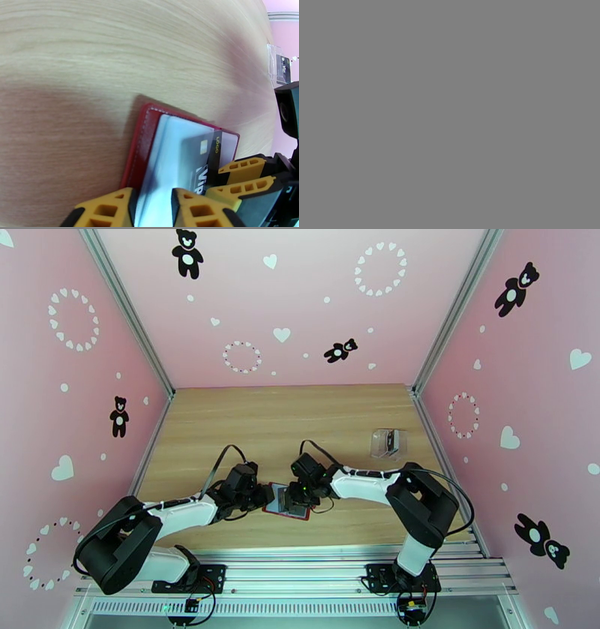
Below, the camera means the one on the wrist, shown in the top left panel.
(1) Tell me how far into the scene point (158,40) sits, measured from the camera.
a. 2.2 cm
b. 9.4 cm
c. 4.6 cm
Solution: b
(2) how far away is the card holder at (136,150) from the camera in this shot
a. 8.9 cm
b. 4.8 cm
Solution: a
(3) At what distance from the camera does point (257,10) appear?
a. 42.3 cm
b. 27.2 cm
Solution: b
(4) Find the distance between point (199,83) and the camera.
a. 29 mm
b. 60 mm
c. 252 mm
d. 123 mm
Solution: d
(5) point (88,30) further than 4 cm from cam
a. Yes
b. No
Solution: a
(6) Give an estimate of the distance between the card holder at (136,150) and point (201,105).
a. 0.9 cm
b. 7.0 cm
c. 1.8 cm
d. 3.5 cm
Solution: b
